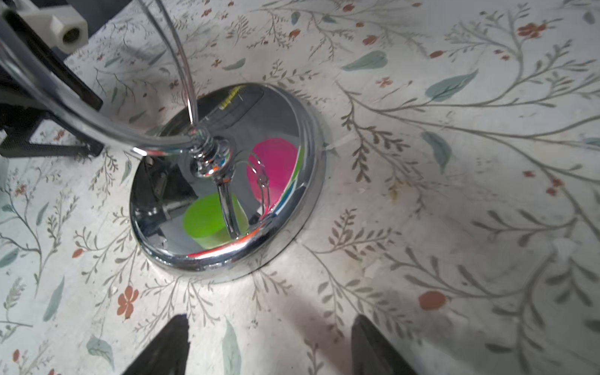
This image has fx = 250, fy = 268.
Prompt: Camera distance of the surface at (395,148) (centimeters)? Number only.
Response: 15.9

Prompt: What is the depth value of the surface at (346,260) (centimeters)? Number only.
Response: 13.5

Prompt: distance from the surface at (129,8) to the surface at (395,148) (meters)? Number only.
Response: 0.581

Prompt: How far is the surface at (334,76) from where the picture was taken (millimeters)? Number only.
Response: 204

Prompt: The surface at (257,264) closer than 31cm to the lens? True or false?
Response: true

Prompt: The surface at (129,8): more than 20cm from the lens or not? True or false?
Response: true

